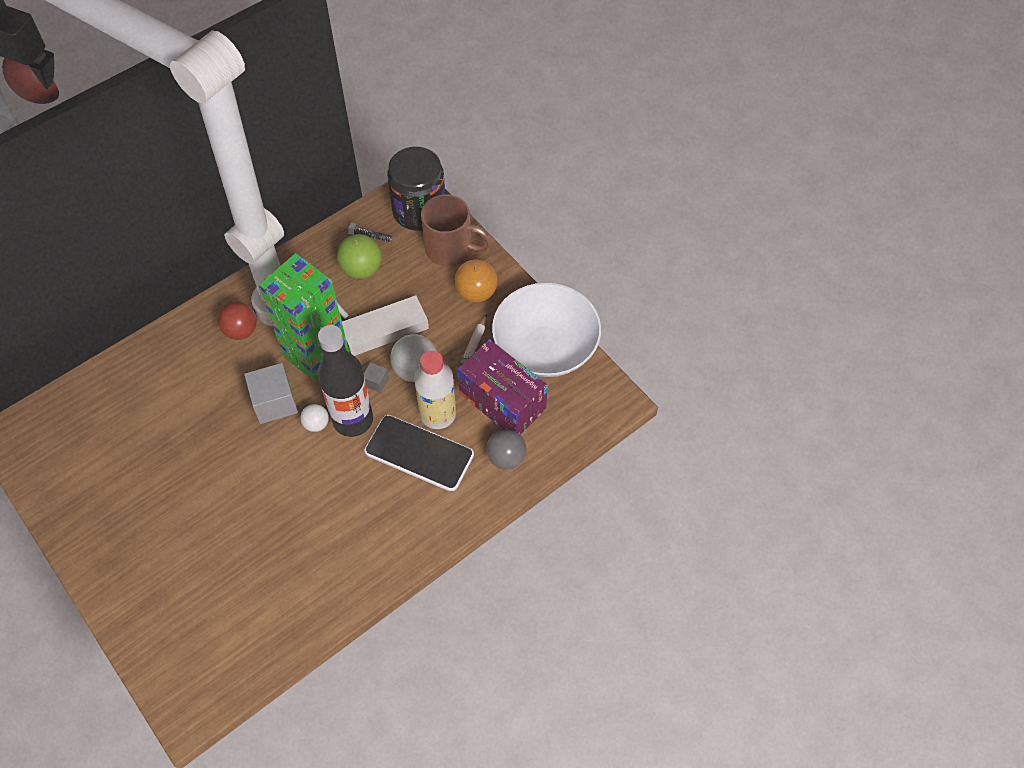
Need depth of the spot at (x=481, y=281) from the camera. about 1.63 meters
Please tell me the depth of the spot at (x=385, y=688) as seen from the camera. about 2.15 meters
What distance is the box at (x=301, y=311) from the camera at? about 1.45 meters
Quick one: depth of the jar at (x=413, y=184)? about 1.65 meters
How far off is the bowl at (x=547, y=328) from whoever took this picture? about 1.65 meters
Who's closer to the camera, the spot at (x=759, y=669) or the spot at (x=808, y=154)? the spot at (x=759, y=669)
